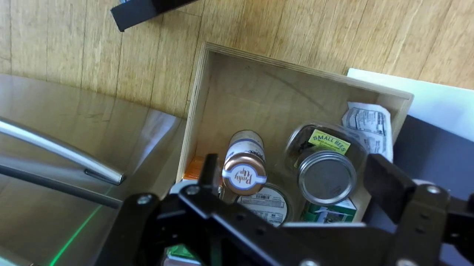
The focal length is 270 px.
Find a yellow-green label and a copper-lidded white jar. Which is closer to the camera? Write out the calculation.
Yellow-green label: at (324, 140), depth ≈ 45.7 cm
Copper-lidded white jar: at (244, 172), depth ≈ 39.7 cm
Comparison: 39.7 < 45.7
Closer to the camera: copper-lidded white jar
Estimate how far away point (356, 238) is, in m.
0.090
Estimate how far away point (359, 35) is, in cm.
96.1
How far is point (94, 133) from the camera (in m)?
0.734
